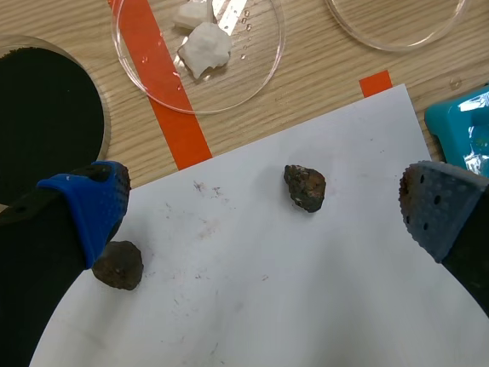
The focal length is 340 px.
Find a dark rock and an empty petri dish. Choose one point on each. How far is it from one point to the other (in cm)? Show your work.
Dark rock: pixel (304, 187), depth ≈ 17.3 cm
Empty petri dish: pixel (396, 6), depth ≈ 19.9 cm
Difference across the image ≈ 12.4 cm
Depth difference = 19.9 - 17.3 = 2.6 cm
Total distance = √(difference across the image² + depth difference²) = √(12.4² + 2.6²) = 12.7 cm
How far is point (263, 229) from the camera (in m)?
0.19
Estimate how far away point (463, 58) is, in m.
0.20
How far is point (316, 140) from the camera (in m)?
0.20
